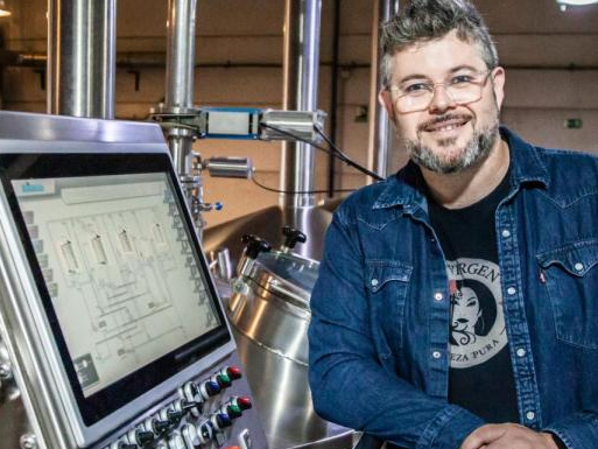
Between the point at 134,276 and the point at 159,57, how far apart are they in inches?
377

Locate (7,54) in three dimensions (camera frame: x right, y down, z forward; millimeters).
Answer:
(-3515, -2054, 10239)

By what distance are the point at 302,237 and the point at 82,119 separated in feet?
4.10

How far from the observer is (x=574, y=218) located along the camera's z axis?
1.30m

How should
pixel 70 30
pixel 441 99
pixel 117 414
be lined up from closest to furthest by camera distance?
pixel 117 414 < pixel 441 99 < pixel 70 30

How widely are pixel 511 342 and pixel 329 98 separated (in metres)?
8.85

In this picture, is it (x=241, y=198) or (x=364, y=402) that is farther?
(x=241, y=198)

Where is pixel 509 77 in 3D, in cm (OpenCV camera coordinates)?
(227, -159, 951)

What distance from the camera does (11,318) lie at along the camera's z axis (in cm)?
80

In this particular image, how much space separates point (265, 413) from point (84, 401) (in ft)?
3.41

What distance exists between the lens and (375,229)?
1.37 meters

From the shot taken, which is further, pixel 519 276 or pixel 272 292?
pixel 272 292

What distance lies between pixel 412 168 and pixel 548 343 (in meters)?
0.34

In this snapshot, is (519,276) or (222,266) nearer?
(519,276)

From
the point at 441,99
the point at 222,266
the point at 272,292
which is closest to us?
the point at 441,99

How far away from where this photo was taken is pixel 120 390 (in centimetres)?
93

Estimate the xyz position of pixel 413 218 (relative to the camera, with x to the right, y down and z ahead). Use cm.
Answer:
(18, -1, 135)

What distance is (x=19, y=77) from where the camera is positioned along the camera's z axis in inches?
436

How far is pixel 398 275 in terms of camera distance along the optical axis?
134 cm

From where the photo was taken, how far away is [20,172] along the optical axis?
34.7 inches

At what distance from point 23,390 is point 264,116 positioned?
4.49 ft

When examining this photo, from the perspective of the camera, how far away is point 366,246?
137 centimetres

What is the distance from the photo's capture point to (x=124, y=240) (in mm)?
1068
